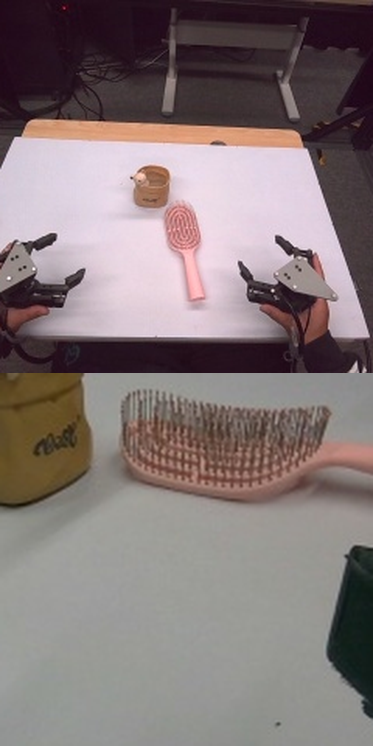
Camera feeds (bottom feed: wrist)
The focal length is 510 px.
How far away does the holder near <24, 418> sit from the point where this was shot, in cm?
Approx. 26.6 centimetres.
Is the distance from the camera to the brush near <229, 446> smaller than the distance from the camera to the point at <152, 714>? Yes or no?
No.
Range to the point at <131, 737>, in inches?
Approx. 6.6 inches.
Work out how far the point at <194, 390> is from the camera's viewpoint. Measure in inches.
Approx. 17.7 inches.
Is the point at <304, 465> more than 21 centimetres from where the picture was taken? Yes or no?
Yes.
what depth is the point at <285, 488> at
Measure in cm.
Approx. 30.3 centimetres.
